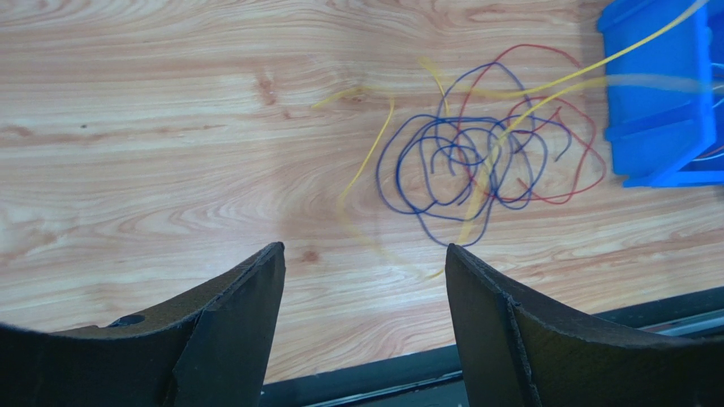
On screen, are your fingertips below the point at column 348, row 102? Yes.
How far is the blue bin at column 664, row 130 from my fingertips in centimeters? 39.2 centimeters.
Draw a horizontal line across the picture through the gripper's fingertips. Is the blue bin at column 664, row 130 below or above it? Above.
